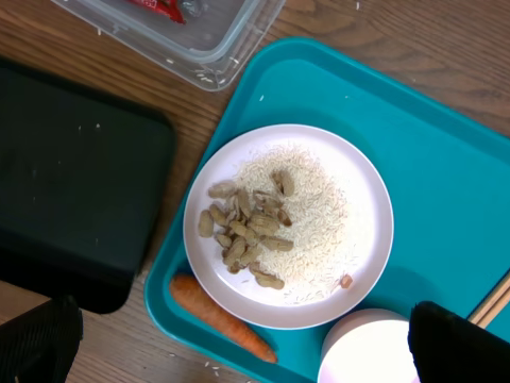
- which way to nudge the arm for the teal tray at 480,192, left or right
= right
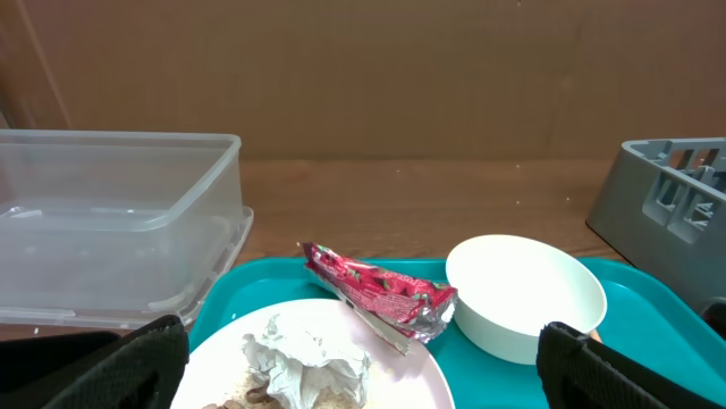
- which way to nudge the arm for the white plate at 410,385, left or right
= right
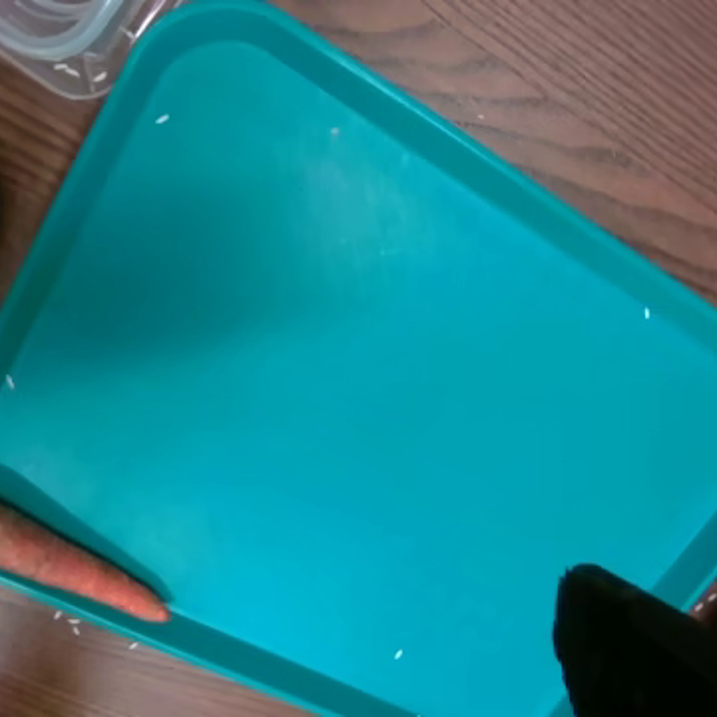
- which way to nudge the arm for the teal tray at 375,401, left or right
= right
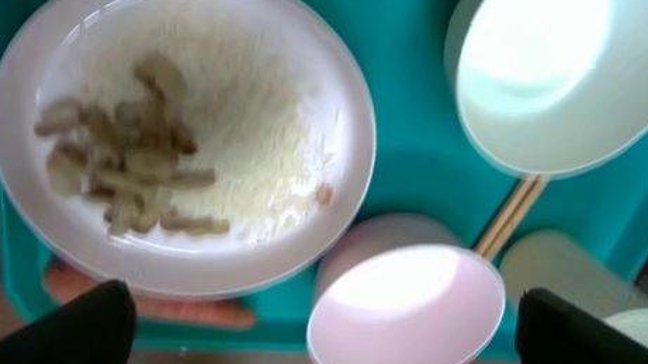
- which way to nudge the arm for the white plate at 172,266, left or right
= left
